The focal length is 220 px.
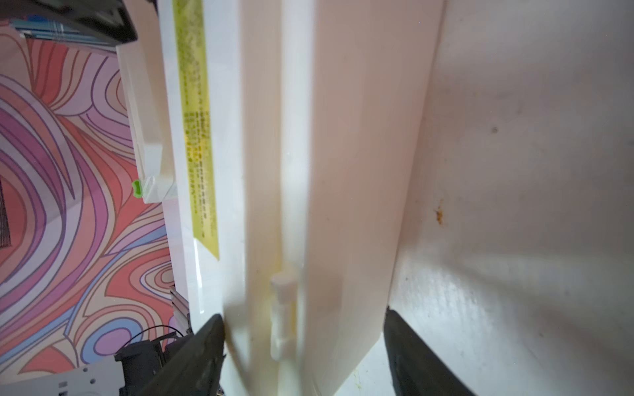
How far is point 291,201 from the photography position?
0.07 meters

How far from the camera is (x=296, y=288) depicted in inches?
2.86

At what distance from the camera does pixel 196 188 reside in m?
0.09

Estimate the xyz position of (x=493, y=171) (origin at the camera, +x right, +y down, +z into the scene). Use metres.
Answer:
(0.081, -0.011, 0.097)

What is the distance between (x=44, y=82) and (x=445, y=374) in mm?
884

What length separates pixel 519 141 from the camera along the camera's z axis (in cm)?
9.1

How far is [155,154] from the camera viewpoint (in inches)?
8.37

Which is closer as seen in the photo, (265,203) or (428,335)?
(265,203)

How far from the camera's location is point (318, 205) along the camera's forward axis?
0.219 ft

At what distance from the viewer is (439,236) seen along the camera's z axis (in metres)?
0.12

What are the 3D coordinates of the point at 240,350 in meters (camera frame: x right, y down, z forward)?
(-0.026, 0.054, 0.083)

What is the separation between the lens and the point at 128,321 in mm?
607

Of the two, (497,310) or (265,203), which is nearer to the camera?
(265,203)

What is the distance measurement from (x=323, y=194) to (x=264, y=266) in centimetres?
2.9

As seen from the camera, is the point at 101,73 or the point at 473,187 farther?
the point at 101,73

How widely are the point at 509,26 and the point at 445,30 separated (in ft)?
0.08

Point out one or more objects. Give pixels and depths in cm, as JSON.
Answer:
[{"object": "white hinge pin", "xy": [282, 291], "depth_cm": 7.1}]

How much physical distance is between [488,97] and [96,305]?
2.758 ft
